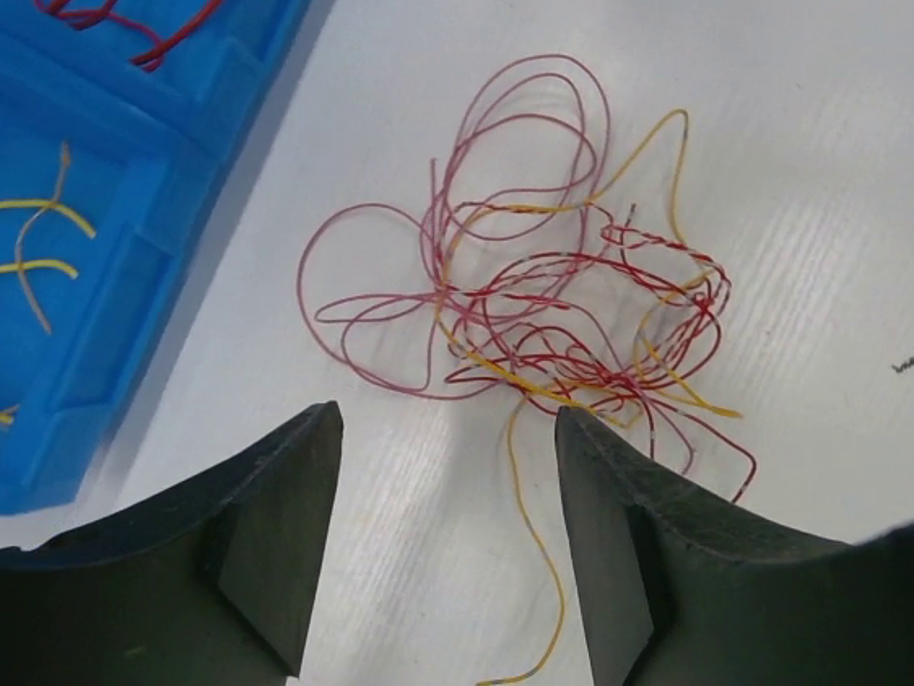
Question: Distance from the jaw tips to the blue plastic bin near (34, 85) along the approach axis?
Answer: roughly 11 centimeters

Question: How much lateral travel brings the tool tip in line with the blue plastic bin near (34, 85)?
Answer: left: 13 centimeters

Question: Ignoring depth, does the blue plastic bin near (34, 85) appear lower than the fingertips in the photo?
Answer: no

